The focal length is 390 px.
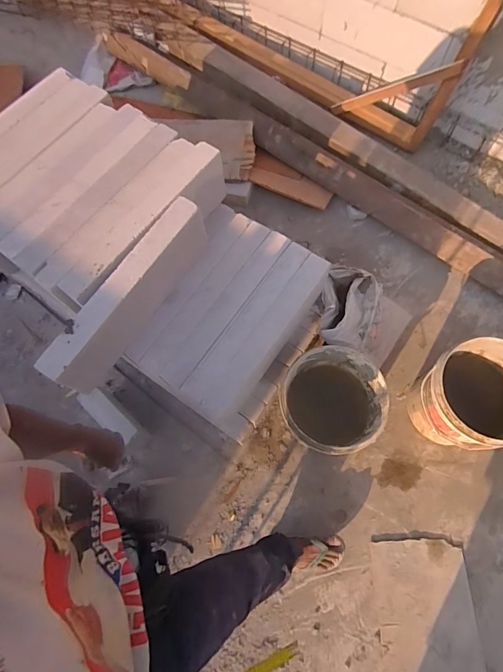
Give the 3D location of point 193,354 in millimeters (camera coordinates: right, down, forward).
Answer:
(-171, 53, 1126)

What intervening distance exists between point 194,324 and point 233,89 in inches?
50.31

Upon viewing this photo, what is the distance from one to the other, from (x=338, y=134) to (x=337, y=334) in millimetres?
1032

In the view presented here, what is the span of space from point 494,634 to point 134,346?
1.42 meters

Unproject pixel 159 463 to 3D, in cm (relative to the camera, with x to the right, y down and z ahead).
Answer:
(-33.0, 45.3, 137.5)

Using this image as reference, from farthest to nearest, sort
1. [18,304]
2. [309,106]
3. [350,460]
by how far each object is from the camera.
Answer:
[309,106] → [18,304] → [350,460]

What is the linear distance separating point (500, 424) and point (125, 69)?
229.9cm

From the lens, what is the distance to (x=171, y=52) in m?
1.85

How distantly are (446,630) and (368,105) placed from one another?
2030mm

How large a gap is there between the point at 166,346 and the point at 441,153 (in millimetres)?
1574

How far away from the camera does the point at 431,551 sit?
1266mm

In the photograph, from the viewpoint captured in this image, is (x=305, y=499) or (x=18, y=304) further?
(x=18, y=304)

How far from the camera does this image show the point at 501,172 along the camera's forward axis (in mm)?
1713

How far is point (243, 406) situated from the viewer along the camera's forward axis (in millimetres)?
1243

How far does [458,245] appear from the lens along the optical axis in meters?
1.51

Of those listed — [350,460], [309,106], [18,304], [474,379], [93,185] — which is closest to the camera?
[93,185]

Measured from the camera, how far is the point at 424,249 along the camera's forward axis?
5.149ft

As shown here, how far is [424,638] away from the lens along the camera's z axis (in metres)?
1.18

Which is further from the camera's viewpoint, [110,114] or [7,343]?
[7,343]

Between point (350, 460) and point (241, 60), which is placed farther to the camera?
point (241, 60)

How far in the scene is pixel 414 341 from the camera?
1.52m

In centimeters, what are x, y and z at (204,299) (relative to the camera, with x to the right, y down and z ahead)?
(-14.6, -11.2, 119.2)

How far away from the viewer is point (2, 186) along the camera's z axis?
1113 millimetres
